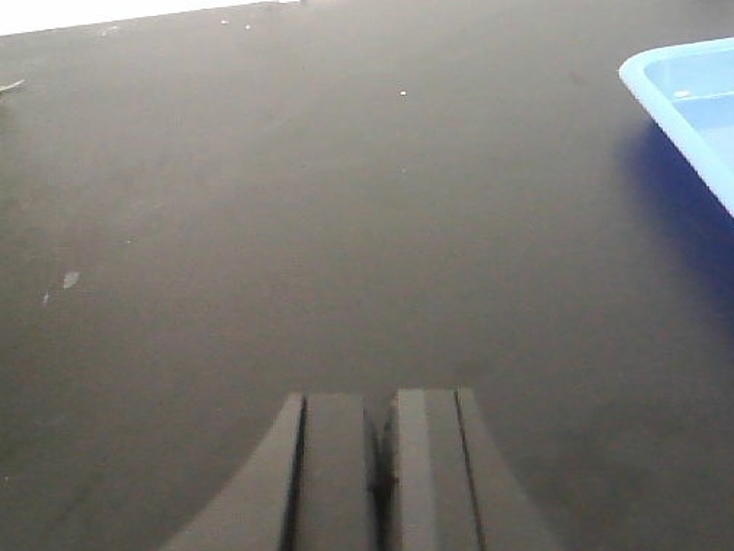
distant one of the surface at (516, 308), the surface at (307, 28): the surface at (307, 28)
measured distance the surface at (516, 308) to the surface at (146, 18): 59.8 cm
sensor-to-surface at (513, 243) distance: 35.9 cm
